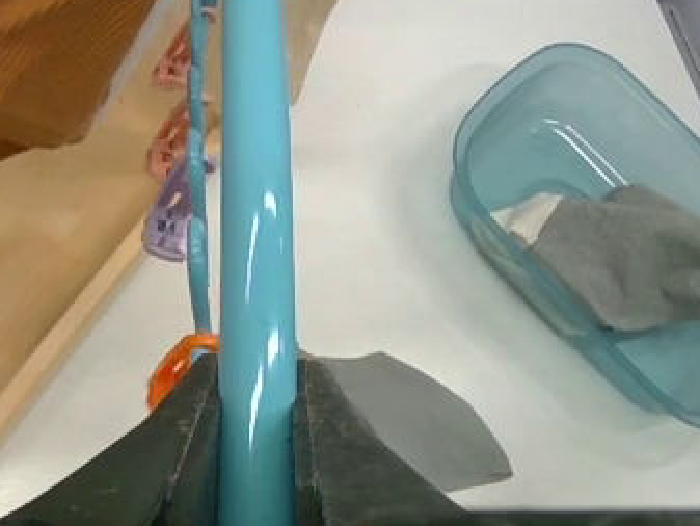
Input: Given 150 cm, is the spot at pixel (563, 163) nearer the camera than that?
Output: yes
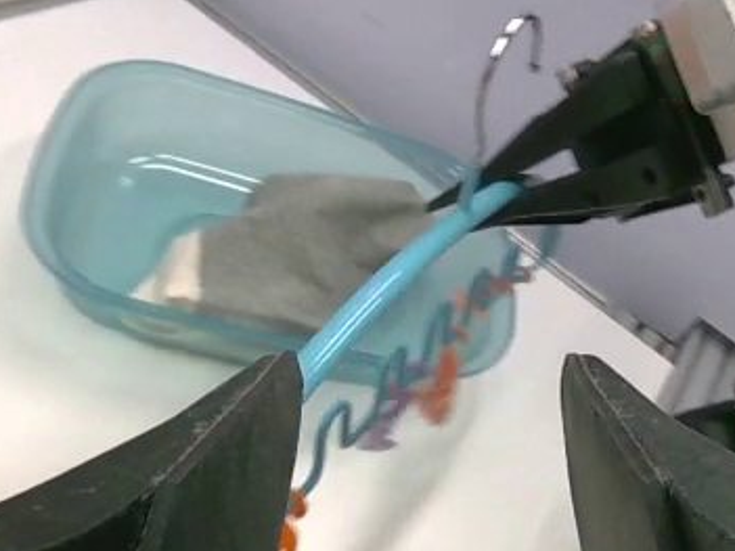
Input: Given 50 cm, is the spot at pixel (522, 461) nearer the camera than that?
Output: no
